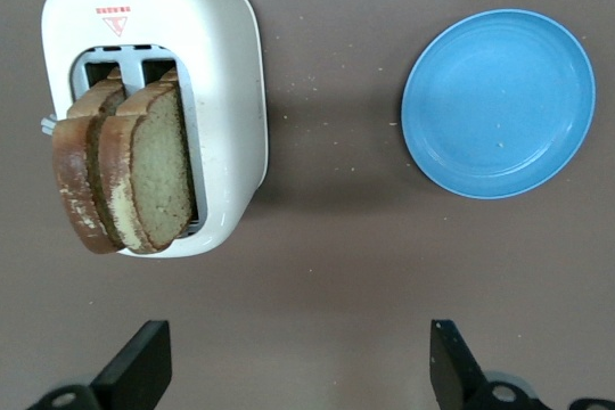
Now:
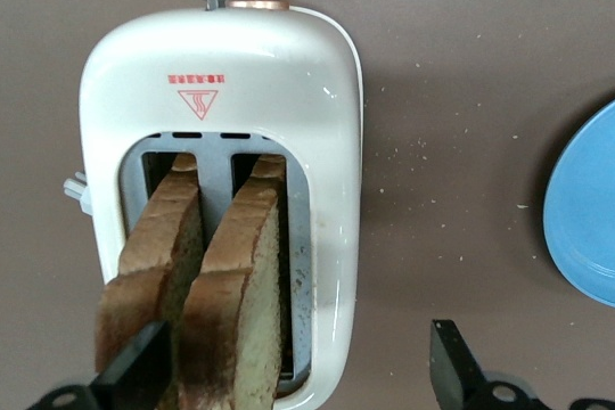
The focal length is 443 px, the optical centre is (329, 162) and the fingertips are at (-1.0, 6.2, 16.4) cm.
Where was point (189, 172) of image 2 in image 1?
[118, 79]
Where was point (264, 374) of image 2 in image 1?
[169, 199]
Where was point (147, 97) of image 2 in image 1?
[83, 23]
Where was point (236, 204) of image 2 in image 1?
[144, 89]
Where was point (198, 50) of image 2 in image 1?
out of view
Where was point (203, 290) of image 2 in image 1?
[113, 119]
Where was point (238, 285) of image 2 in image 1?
[134, 118]
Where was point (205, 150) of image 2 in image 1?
[124, 59]
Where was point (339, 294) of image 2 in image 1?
[222, 155]
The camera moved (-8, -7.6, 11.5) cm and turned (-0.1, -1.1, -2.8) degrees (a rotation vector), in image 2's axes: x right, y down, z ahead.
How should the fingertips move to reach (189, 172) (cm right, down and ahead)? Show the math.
Match in image 1: (118, 79)
Lens distortion: small
Corrected for the turn = (118, 79) rotated by (0.1, 1.1, 2.8) degrees = (133, 69)
Shift in y = 69 - 172 = -103 px
Pixels from centre = 69 - 162 = -93 px
Depth = (focal length * move down - pixels from centre * move ahead) / shift = (443 * (-7.6) - (-93) * 11.5) / (-103) = (-3366.8 - (-1069.5)) / (-103) = -2297.3 / (-103) = 22.3 cm
Right of the camera = (x - centre x) * depth / focal length = (189 - 329) * 22.3 / 443 = -7.0 cm
Down from the camera = (y - centre y) * depth / focal length = (172 - 162) * 22.3 / 443 = 0.5 cm
From the fingertips = (right, down, depth) - fingertips = (-7.0, 0.5, 22.3) - (-1.0, 6.2, 16.4) = (-6.0, -5.7, 5.9) cm
Between the fingers? no
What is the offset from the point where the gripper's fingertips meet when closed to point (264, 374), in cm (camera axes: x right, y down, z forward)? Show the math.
Match in image 1: (169, 199)
Lens distortion: small
Corrected for the turn = (169, 199) rotated by (0.1, 1.1, 2.8) degrees = (177, 190)
Shift in y = 190 - 374 = -184 px
Pixels from centre = 190 - 162 = 28 px
Depth = (focal length * move down - pixels from centre * move ahead) / shift = (443 * (-7.6) - 28 * 11.5) / (-184) = (-3366.8 - 322) / (-184) = -3688.8 / (-184) = 20.0 cm
Right of the camera = (x - centre x) * depth / focal length = (264 - 329) * 20.0 / 443 = -2.9 cm
Down from the camera = (y - centre y) * depth / focal length = (374 - 162) * 20.0 / 443 = 9.6 cm
From the fingertips = (right, down, depth) - fingertips = (-2.9, 9.6, 20.0) - (-1.0, 6.2, 16.4) = (-1.9, 3.4, 3.6) cm
Between the fingers? no
